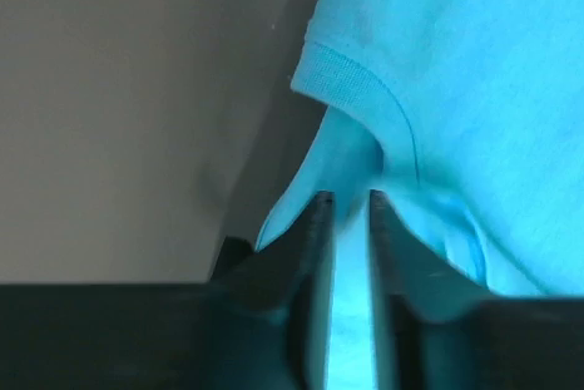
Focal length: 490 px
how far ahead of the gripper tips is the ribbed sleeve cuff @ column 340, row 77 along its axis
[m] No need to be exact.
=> 0.03
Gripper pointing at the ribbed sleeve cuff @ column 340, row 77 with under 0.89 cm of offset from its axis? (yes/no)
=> No
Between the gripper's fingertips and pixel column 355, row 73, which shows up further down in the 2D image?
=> The gripper's fingertips
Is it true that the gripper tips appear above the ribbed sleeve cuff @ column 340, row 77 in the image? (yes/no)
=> No
